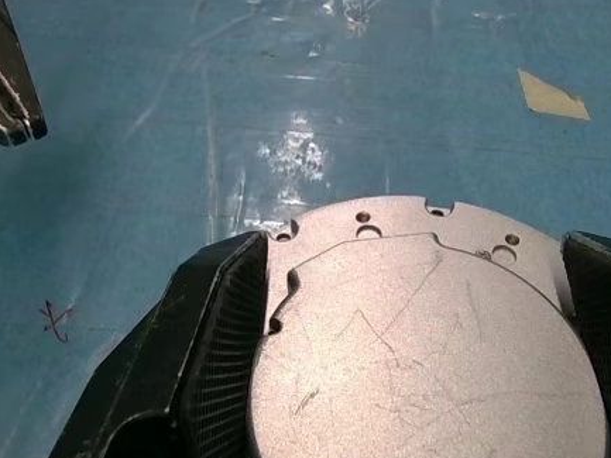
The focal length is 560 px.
[request] What's the range from the camera to the lid @ (429,395)?
A) 7.9 cm B) 2.5 cm C) 4.5 cm D) 13.9 cm
[reply] A)
[request] What's the depth of the point at (402,379) in this frame?
A) 17.0 cm B) 8.1 cm C) 3.9 cm D) 1.8 cm
[reply] B)
[request] How far off is the point at (477,42) from whoever took this picture?
A) 13.1 cm B) 23.8 cm
[reply] B)
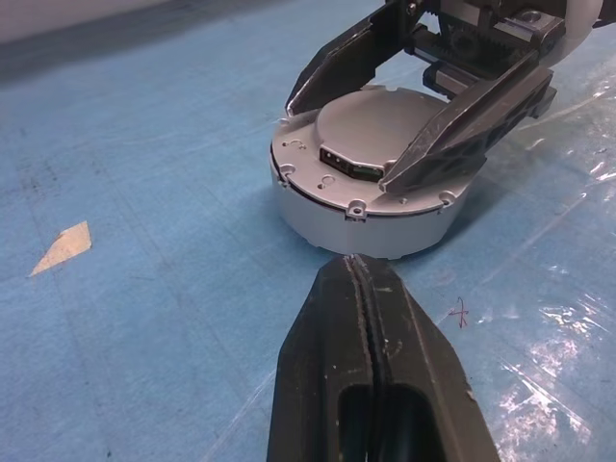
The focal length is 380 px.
[request] What's the range from the camera to the motor housing @ (367,226)?
A) 3.0 cm B) 6.7 cm C) 14.6 cm
[reply] C)
[request] What's the depth of the point at (550,63) in this frame?
A) 22.2 cm B) 11.0 cm C) 31.5 cm D) 15.6 cm
[reply] D)
[request] How far off is the point at (16,291) from whoever took this picture?
A) 11.7 cm B) 17.6 cm
[reply] B)
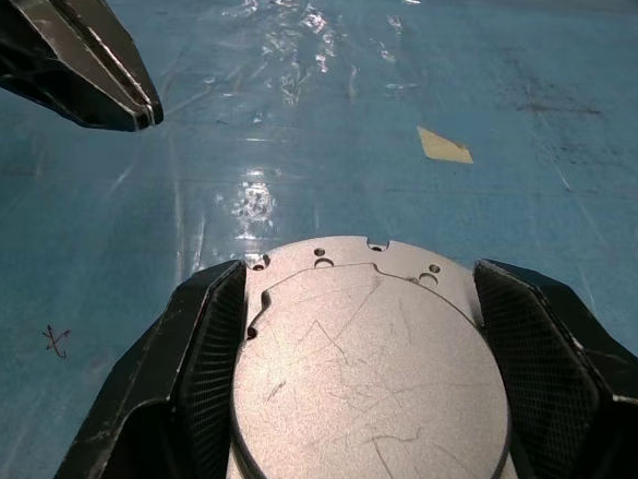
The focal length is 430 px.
[request] What's the range from the camera to the lid @ (371,376)?
A) 8.0 cm B) 3.7 cm
[reply] A)
[request] What's the depth of the point at (578,244) in this frame?
A) 18.5 cm B) 28.1 cm
[reply] A)
[request] How far off is the point at (423,73) from whoever took this picture?
A) 15.2 cm B) 28.0 cm
[reply] B)
